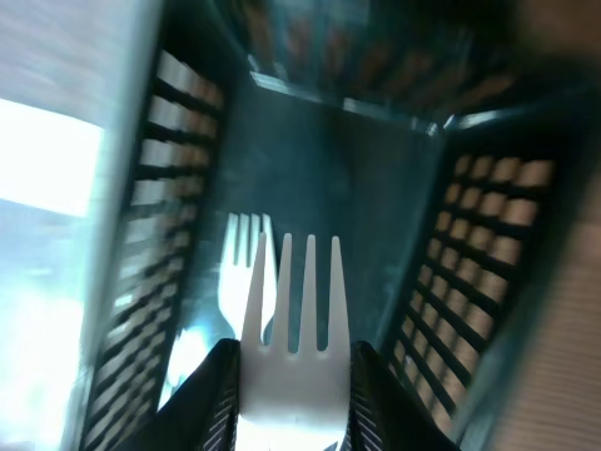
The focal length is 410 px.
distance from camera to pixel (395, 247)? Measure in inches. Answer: Approximately 7.8in.
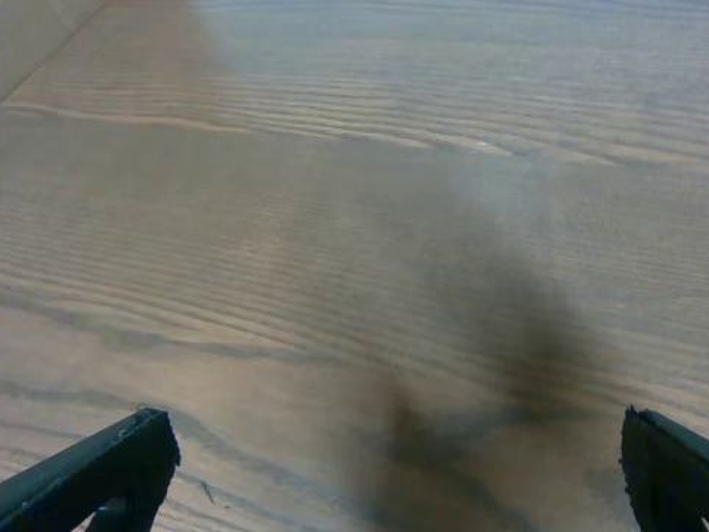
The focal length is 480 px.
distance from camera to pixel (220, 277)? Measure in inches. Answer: Approximately 13.1in.
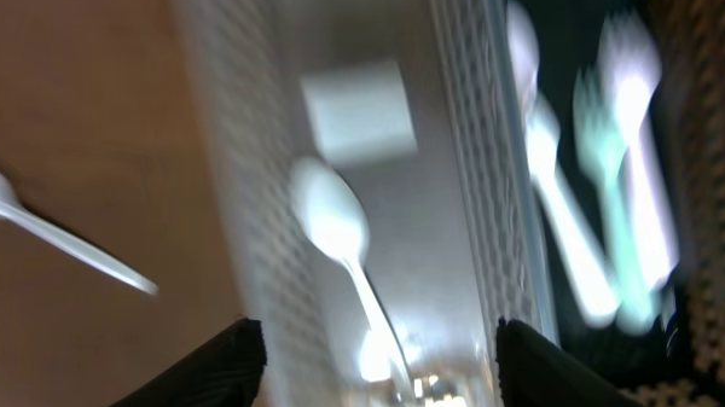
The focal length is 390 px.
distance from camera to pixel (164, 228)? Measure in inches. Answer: Approximately 10.2in.
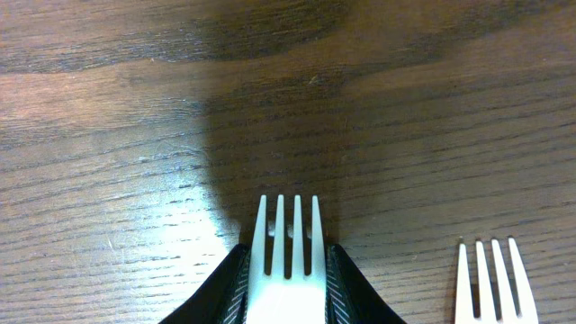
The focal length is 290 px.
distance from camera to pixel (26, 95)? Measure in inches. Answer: Approximately 3.2in.
